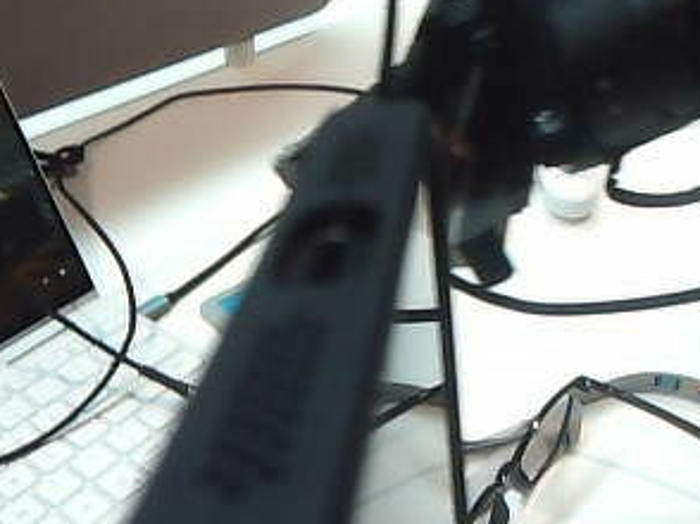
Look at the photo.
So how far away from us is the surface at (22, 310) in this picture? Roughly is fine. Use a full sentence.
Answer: Seen from the camera, the surface at (22, 310) lies at a depth of 24 in.
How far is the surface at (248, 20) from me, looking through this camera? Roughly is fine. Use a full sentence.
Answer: The camera is separated from the surface at (248, 20) by 33 in.
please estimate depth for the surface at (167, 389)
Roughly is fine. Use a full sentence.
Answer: The distance from the camera to the surface at (167, 389) is 22 in.
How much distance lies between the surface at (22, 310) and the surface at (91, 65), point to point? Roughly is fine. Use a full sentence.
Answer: The vector from the surface at (22, 310) to the surface at (91, 65) has a length of 9 in.
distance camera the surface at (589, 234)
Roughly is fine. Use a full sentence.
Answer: Relative to the camera, the surface at (589, 234) sits at a depth of 27 in.
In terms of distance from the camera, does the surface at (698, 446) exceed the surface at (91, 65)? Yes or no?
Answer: No.
